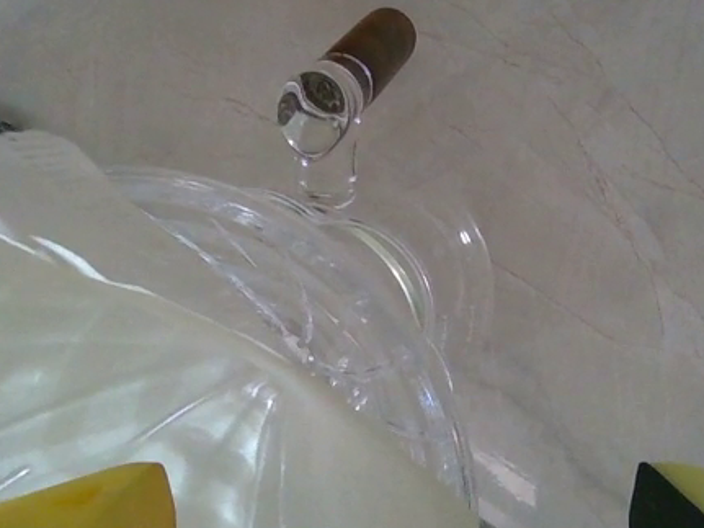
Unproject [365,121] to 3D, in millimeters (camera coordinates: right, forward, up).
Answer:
(6, 276, 61)

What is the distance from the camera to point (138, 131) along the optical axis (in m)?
0.295

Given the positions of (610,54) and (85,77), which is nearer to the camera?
(610,54)

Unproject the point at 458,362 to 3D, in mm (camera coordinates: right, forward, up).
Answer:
(47, 280, -43)

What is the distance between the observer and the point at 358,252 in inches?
10.97

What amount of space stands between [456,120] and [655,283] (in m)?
0.108

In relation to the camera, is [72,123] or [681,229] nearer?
[681,229]

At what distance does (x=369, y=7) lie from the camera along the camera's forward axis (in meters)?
0.269

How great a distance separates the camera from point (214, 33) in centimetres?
28.3

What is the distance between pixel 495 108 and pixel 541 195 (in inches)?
1.62

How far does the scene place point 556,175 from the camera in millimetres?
263

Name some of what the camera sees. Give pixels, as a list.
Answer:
- filter [124, 352]

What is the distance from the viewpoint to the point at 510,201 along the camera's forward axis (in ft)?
0.879

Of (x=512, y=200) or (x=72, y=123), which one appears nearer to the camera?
(x=512, y=200)

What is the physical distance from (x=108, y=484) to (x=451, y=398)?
214mm

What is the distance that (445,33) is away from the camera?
265 millimetres

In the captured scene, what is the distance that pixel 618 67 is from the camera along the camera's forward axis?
25.3cm

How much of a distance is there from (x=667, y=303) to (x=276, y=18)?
20.6 centimetres
